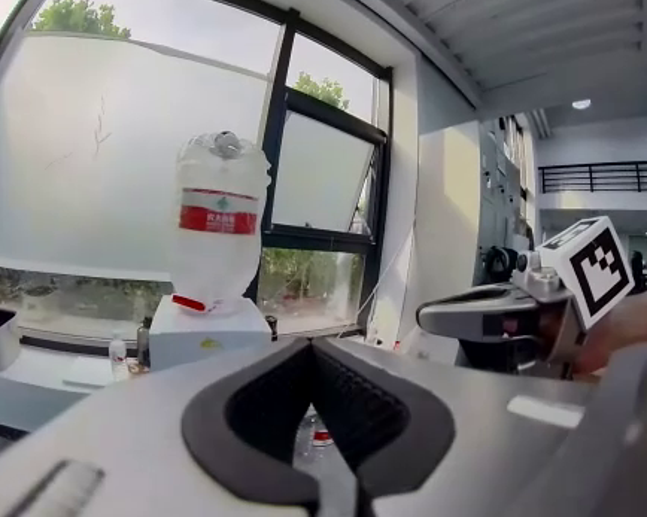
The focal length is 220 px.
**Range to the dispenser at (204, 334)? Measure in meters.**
Approximately 0.480 meters

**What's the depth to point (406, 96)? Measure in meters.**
Approximately 1.422 meters

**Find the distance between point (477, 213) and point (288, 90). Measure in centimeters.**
Approximately 128.1 centimeters

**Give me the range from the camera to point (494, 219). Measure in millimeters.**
Approximately 1210 millimeters

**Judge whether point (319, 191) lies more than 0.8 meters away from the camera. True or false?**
True

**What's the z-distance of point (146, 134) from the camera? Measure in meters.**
Approximately 0.812 meters

